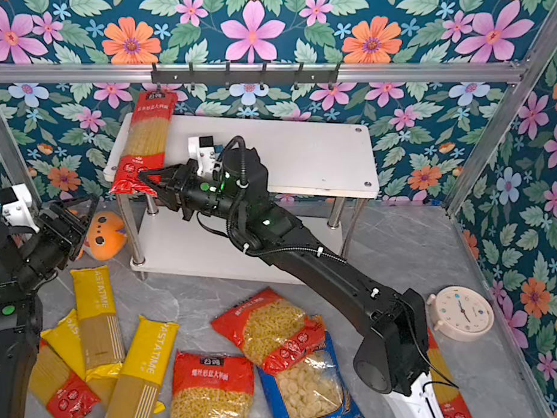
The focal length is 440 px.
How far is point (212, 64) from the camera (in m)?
0.95
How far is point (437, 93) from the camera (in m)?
1.00
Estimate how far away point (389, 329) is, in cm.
54.6
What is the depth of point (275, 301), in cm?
96.4
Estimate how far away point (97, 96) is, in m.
1.01
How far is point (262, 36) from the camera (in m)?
0.90
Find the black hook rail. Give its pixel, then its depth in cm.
(190, 76), 94.2 cm
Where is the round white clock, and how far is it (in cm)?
(460, 313), 98.3 cm
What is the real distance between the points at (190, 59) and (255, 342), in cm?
61.4
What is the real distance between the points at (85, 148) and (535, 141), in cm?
104.4
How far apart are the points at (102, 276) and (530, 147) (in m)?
1.02
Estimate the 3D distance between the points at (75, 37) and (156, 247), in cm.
48.2
